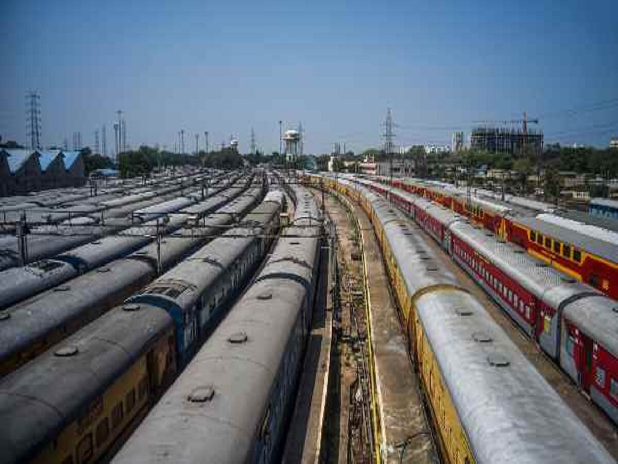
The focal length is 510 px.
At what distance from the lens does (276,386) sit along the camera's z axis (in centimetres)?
1271

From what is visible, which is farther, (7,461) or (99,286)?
(99,286)

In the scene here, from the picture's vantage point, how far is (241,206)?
50.9 meters

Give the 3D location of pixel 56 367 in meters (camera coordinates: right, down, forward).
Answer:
(-6.04, 3.23, 12.19)

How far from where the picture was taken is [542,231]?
28906 millimetres

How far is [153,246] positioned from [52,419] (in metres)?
17.7

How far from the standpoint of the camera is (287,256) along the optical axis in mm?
24656

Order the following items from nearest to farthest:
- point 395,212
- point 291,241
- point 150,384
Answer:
point 150,384 < point 291,241 < point 395,212

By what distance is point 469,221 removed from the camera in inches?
1454

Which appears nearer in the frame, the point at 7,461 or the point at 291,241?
the point at 7,461

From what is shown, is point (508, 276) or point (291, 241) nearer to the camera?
point (508, 276)

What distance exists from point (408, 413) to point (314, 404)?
3.03m

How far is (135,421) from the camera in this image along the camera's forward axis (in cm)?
1423

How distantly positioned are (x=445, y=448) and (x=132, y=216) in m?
29.1

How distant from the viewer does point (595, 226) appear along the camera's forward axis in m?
29.8

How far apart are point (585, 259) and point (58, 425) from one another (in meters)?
22.0

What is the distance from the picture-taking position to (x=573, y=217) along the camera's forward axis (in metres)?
34.7

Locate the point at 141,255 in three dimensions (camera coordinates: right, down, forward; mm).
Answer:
(-8187, 1170, 24906)

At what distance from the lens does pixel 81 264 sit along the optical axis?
2459 centimetres

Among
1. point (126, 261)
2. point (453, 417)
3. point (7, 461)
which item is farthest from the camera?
point (126, 261)

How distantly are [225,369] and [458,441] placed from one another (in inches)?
210

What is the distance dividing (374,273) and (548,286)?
1716cm

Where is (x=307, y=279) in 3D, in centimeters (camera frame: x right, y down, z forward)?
(-8, 202, 2191)
